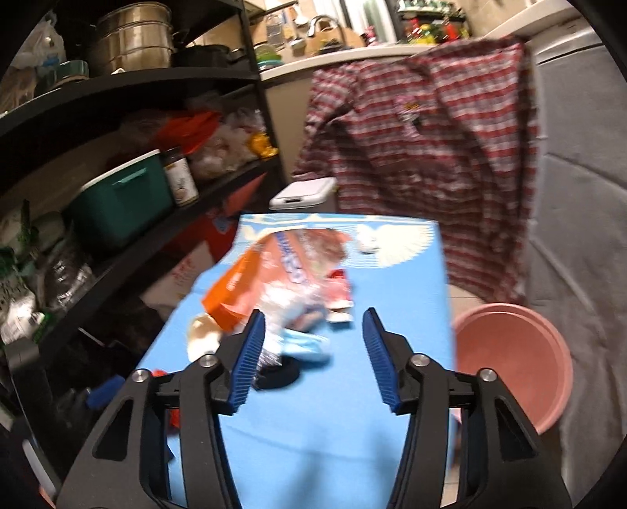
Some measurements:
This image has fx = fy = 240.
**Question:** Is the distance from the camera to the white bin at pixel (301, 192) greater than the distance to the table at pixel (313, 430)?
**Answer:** Yes.

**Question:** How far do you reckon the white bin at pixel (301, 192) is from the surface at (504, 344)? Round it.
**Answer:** That's roughly 0.73 meters.

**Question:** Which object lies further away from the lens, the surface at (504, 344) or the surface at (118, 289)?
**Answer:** My answer is the surface at (118, 289).

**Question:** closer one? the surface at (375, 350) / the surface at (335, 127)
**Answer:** The surface at (375, 350) is the nearer one.

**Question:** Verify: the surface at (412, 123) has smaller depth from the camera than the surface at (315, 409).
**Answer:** No.

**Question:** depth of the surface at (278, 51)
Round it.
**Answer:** It's roughly 1.05 meters from the lens.

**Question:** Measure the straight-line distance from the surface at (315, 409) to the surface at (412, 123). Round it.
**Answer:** About 0.74 meters, straight-line.

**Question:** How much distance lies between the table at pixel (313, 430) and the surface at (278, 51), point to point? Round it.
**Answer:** Best guess: 1.67 meters.

